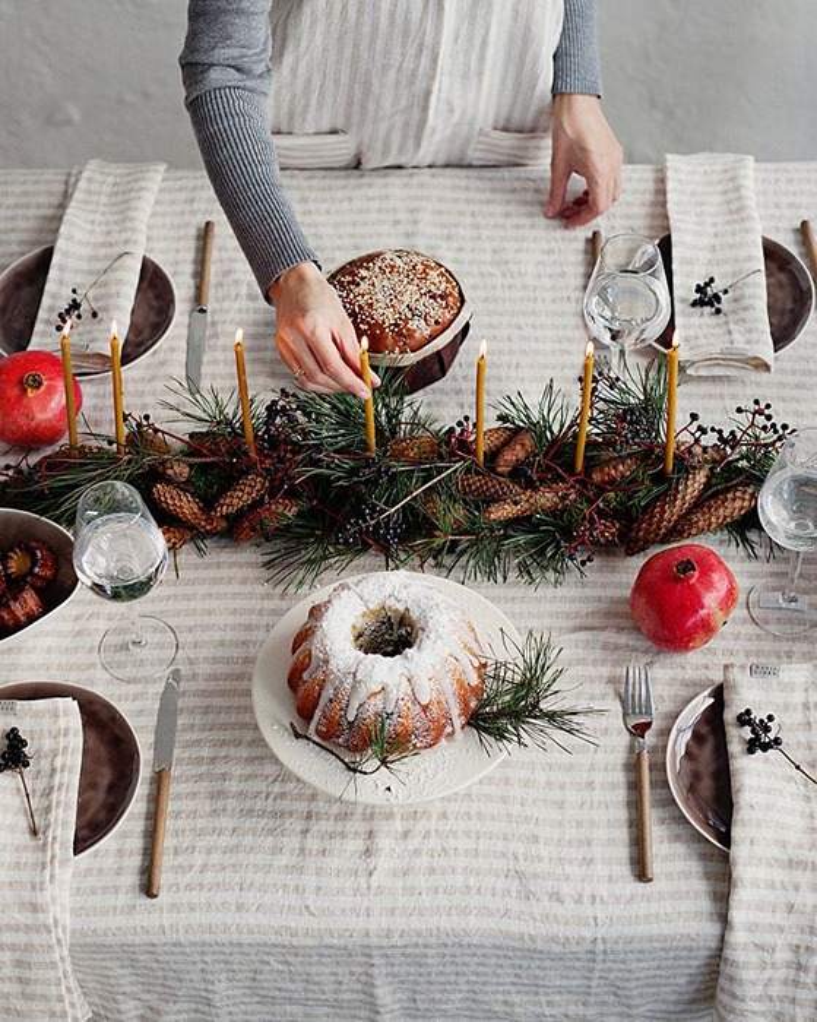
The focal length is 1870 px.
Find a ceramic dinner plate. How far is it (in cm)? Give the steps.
Position in the image: (408, 771)
Edge pixels: (259, 721), (499, 747)
Apparent size = √((499 - 259)² + (747 - 721)²) = 241 px
True size ≈ 22.5 cm
Distance from the camera = focal length · true size / apparent size = 1870 · 22.5 / 241 = 174.6 cm
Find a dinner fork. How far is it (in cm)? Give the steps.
Position in the image: (642, 758)
Edge pixels: (636, 664), (648, 880)
Apparent size = √((648 - 636)² + (880 - 664)²) = 216 px
True size ≈ 21.0 cm
Distance from the camera = focal length · true size / apparent size = 1870 · 21.0 / 216 = 181.8 cm
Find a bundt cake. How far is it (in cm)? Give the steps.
Position in the image: (386, 665)
Edge pixels: (290, 668), (484, 661)
Apparent size = √((484 - 290)² + (668 - 661)²) = 194 px
True size ≈ 18.0 cm
Distance from the camera = focal length · true size / apparent size = 1870 · 18.0 / 194 = 173.5 cm
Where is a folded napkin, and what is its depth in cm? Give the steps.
Position in the image: (721, 258)
Edge pixels: (706, 152), (730, 375)
Apparent size = √((730 - 706)² + (375 - 152)²) = 224 px
True size ≈ 26.3 cm
Distance from the camera = focal length · true size / apparent size = 1870 · 26.3 / 224 = 219.6 cm
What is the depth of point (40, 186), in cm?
233.1
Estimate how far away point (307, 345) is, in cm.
199.1
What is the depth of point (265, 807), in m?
1.768
